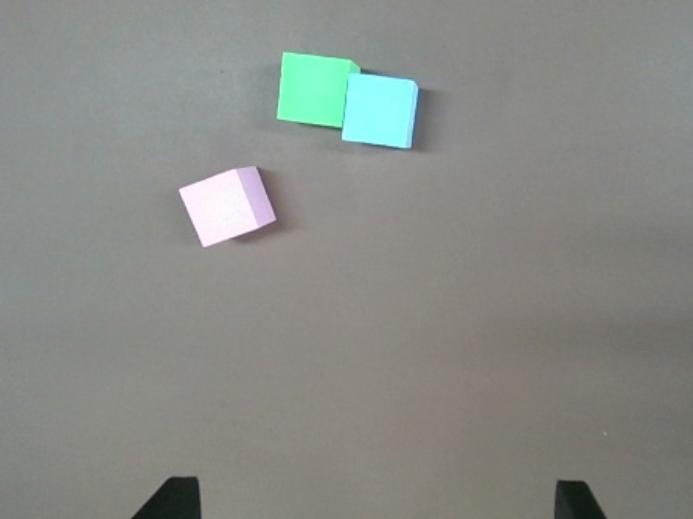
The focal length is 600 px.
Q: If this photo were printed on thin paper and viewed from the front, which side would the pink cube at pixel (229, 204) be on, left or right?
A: left
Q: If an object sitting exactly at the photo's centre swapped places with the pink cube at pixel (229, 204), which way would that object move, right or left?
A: left
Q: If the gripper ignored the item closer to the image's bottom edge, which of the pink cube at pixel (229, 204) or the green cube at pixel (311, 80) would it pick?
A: the green cube
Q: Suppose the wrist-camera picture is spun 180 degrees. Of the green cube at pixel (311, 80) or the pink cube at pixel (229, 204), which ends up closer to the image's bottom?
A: the green cube
